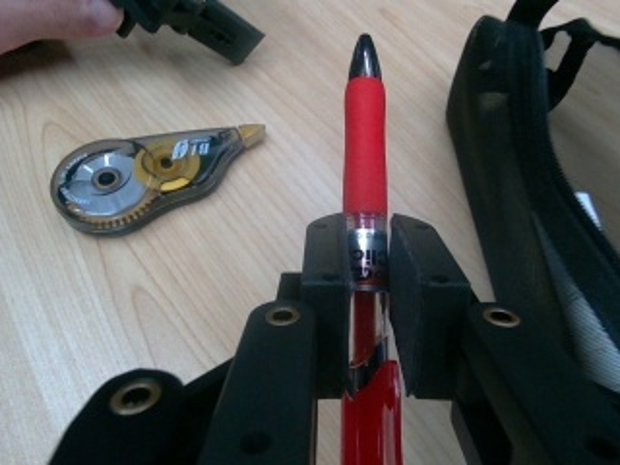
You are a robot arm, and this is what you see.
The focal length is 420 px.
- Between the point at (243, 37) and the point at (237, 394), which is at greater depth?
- the point at (243, 37)
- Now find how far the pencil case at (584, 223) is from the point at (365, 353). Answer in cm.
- 7cm
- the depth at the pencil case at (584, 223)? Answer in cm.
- 11cm
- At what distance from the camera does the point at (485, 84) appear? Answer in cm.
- 17cm
